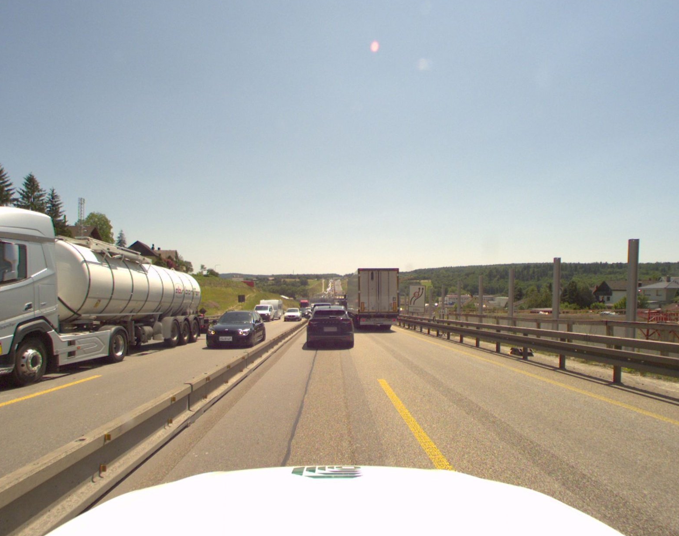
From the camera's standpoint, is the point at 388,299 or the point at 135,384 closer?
the point at 135,384

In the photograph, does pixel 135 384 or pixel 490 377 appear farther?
pixel 490 377

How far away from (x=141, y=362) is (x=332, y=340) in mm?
6399

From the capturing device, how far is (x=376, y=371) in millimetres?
9959

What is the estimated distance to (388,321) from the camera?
2661 centimetres

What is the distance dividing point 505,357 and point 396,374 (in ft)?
16.3

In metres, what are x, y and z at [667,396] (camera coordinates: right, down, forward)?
(5.45, 2.14, 7.15)

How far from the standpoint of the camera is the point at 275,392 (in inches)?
291

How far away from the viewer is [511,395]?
23.5 ft

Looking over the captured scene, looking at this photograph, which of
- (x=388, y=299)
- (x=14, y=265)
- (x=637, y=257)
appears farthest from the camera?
(x=388, y=299)

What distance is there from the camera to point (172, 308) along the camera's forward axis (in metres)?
17.2

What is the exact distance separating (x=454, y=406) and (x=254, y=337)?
38.1ft

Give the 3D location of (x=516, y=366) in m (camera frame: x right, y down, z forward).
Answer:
(4.47, 2.48, 10.74)

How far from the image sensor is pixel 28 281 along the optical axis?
8.71m

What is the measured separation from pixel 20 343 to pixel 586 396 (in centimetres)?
1050

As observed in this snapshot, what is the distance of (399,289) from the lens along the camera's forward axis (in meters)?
26.6

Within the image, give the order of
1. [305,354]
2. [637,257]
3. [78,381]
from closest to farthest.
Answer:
[78,381]
[305,354]
[637,257]

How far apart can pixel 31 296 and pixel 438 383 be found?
28.0 feet

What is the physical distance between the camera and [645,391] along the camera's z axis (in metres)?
7.58

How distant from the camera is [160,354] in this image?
539 inches

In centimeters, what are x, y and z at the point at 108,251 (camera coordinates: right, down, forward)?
(-697, -49, 1252)

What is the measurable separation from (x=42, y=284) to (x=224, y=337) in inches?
317

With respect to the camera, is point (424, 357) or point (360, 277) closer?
point (424, 357)
